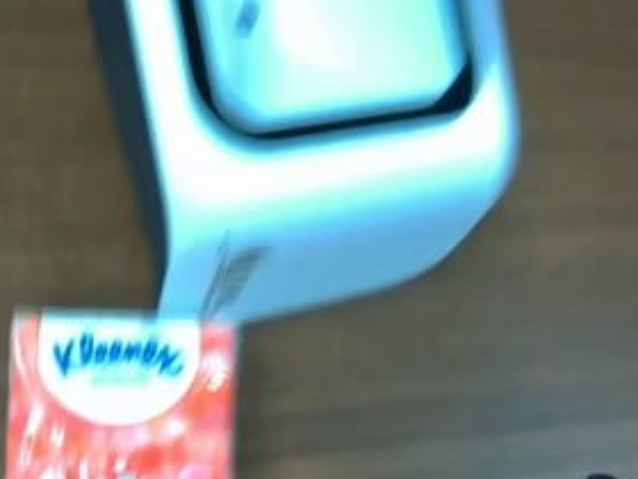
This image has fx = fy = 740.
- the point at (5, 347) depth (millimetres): 189
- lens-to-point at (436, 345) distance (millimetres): 234
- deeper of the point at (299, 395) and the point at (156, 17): point at (299, 395)
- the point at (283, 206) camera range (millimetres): 166
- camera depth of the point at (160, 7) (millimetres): 154
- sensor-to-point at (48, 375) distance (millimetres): 164
